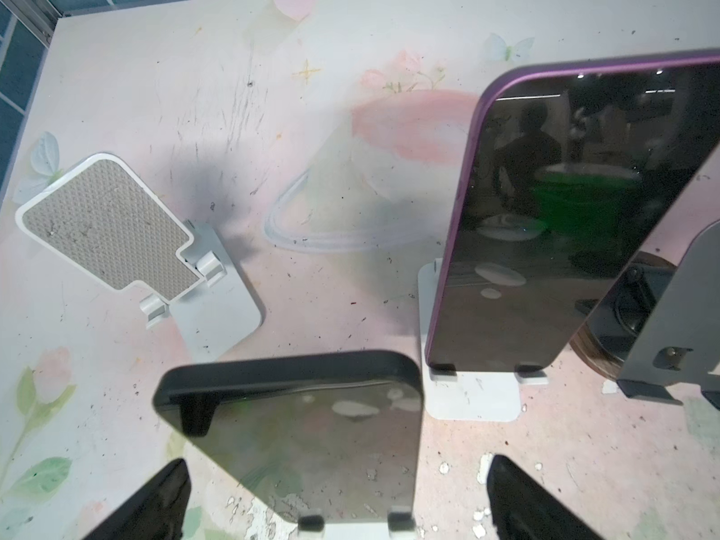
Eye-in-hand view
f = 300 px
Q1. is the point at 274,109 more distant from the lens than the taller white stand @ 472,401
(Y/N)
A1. Y

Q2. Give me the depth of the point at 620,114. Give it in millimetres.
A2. 91 millimetres

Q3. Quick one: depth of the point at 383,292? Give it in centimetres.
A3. 24.9 centimetres

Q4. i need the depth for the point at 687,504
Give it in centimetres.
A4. 20.1 centimetres

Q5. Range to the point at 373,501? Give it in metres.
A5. 0.136 metres

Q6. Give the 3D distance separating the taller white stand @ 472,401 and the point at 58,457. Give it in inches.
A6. 13.3 inches

